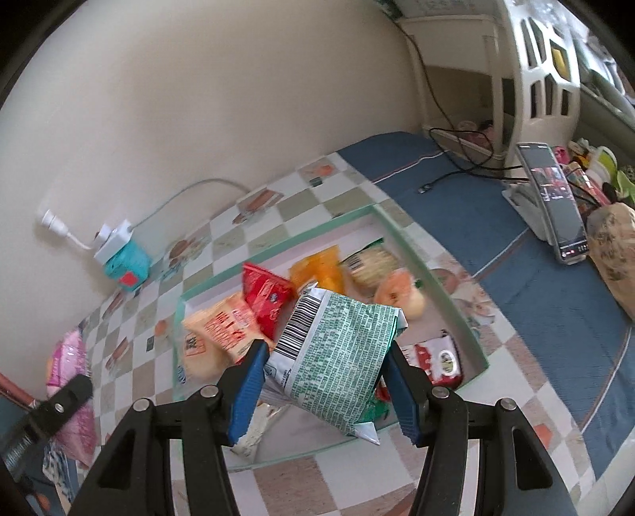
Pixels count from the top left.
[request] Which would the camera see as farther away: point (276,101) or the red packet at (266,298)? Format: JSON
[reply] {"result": "point (276,101)"}
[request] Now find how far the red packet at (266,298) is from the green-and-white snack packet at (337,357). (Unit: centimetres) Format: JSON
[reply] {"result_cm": 15.2}
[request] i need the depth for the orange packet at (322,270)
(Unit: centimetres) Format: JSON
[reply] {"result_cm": 23.2}
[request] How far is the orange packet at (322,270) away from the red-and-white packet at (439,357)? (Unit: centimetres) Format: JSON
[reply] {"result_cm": 13.2}
